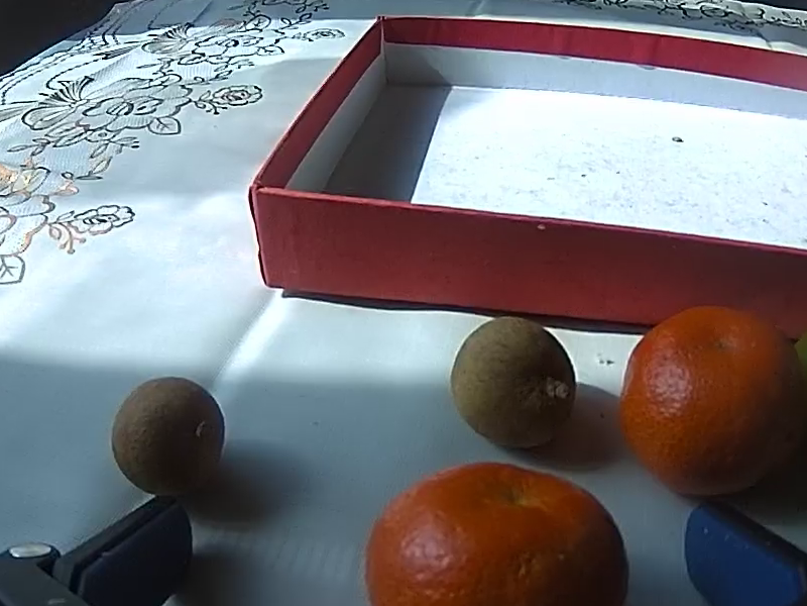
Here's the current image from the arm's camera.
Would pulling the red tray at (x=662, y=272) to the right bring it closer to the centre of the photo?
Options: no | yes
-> no
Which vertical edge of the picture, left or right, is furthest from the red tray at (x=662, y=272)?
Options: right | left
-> left
